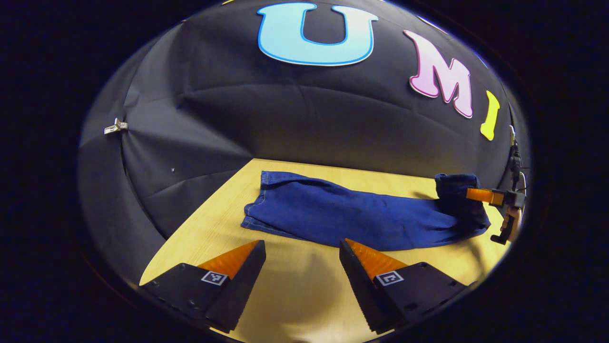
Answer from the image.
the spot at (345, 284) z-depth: 16.3 cm
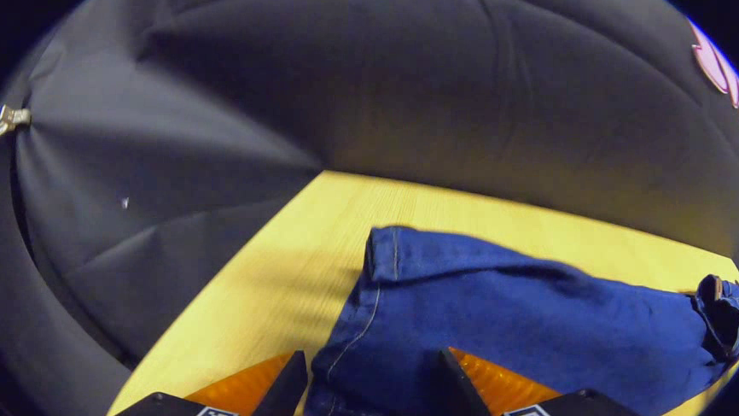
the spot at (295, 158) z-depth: 37.0 cm
